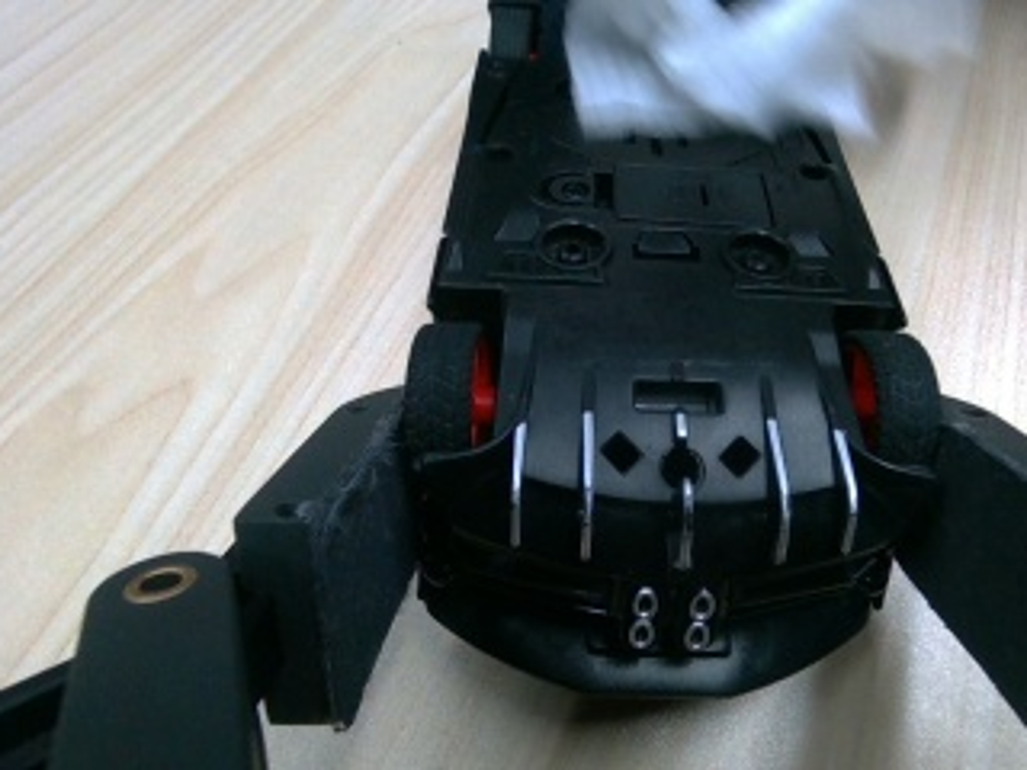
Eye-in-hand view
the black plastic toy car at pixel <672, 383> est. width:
6.0 cm.
